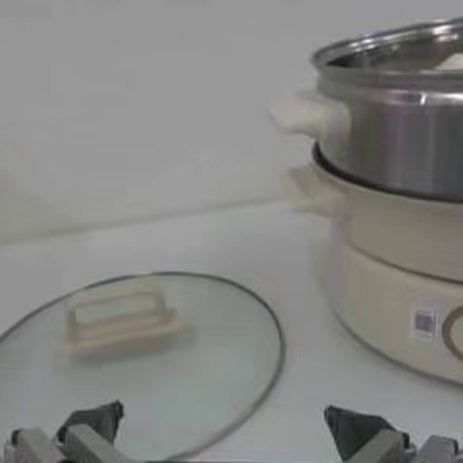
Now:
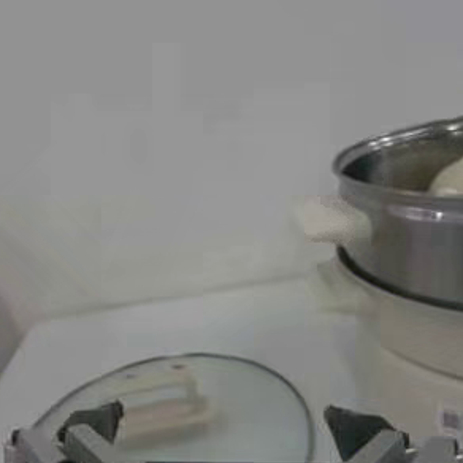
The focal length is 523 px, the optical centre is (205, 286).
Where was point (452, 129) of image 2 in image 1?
[438, 33]
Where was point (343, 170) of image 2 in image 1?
[321, 65]
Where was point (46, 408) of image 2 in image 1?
[4, 329]
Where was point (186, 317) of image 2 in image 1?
[154, 239]
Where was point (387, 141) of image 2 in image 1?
[369, 43]
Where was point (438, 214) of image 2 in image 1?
[421, 97]
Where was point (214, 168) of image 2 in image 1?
[185, 81]
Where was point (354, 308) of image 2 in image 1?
[328, 209]
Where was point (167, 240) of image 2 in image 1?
[134, 159]
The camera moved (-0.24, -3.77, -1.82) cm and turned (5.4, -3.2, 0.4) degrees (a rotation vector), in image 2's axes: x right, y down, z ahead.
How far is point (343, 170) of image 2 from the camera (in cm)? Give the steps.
In image 1: (321, 65)
Lens distortion: small
Corrected for the turn = (321, 65) rotated by (-5.4, 3.2, -0.4) degrees = (346, 118)
Disparity in y = 118 − 170 = -52 px
Pixels from centre = 118 − 286 = -168 px
Depth = (focal length × move down − pixels from centre × move ahead) / disparity = (523 × (-3.77) − (-168) × (-1.82)) / (-52) = (-1971.71 − 305.76) / (-52) = -2277.47 / (-52) = 43.8 cm
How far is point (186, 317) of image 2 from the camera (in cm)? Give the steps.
In image 1: (154, 239)
Lens distortion: small
Corrected for the turn = (154, 239) rotated by (-5.4, 3.2, -0.4) degrees = (183, 289)
Disparity in y = 289 − 317 = -28 px
Pixels from centre = 289 − 286 = 3 px
Depth = (focal length × move down − pixels from centre × move ahead) / disparity = (523 × (-3.77) − 3 × (-1.82)) / (-28) = (-1971.71 − (-5.46)) / (-28) = -1966.25 / (-28) = 70.2 cm
